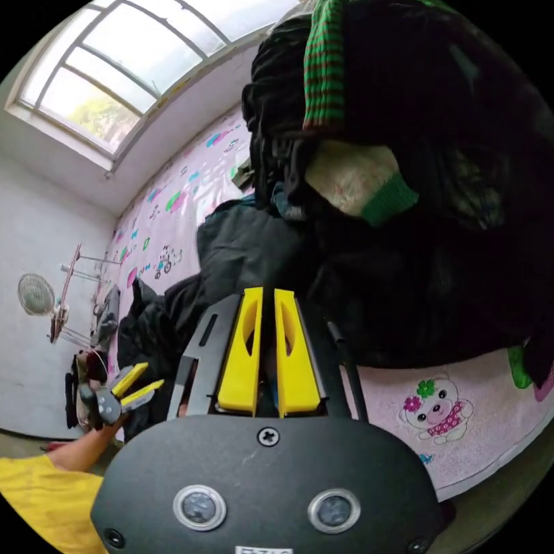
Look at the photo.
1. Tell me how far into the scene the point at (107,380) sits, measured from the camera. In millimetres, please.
760 millimetres
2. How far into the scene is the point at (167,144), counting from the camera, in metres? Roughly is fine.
1.49 metres
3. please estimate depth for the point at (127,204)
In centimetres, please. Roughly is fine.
188 centimetres
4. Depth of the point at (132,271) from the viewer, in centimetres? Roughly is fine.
101 centimetres
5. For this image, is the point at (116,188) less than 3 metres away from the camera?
Yes
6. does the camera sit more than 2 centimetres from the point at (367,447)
Yes
